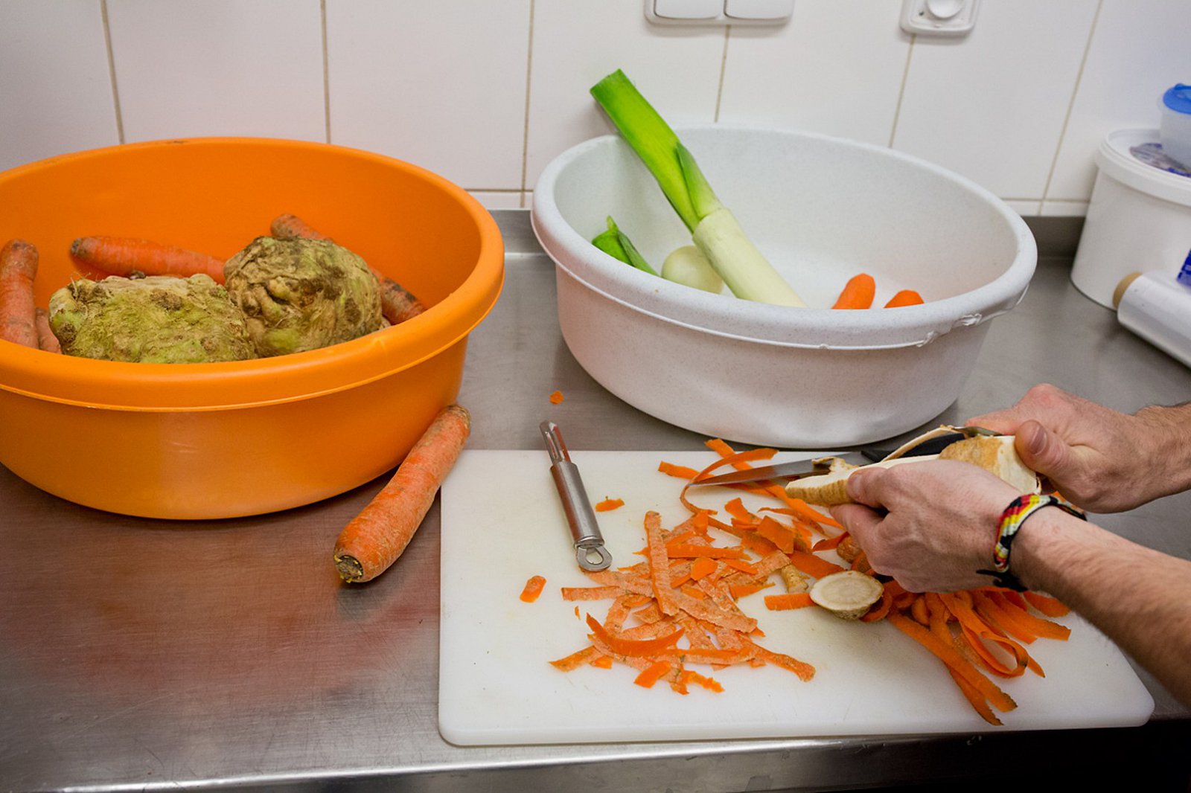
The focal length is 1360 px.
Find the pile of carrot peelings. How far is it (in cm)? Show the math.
Position in the image: (786, 554)
Edge pixels: (565, 590), (1069, 632)
Size in pixels = √((1069 − 565)² + (632 − 590)²) = 506 px
Actual size ≈ 34.5 cm
Distance = focal length × actual size ÷ size in pixels = 1360 × 34.5 ÷ 506 = 92.7 cm
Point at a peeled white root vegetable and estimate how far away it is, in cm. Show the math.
Position in the image: (958, 450)
Edge pixels: (786, 486), (1020, 457)
Size in pixels = √((1020 − 786)² + (486 − 457)²) = 236 px
Actual size ≈ 15.6 cm
Distance = focal length × actual size ÷ size in pixels = 1360 × 15.6 ÷ 236 = 89.9 cm
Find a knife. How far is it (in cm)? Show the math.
Position in the image: (845, 456)
Edge pixels: (691, 483), (986, 432)
Size in pixels = √((986 − 691)² + (483 − 432)²) = 299 px
Actual size ≈ 22.4 cm
Distance = focal length × actual size ÷ size in pixels = 1360 × 22.4 ÷ 299 = 101.9 cm
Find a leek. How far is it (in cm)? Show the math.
Position in the image: (691, 196)
Edge pixels: (603, 79), (784, 305)
Size in pixels = √((784 − 603)² + (305 − 79)²) = 290 px
Actual size ≈ 25.9 cm
Distance = focal length × actual size ÷ size in pixels = 1360 × 25.9 ÷ 290 = 121.5 cm
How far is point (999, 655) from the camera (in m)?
0.912
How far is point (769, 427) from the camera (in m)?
1.065
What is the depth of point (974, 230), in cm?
121.1
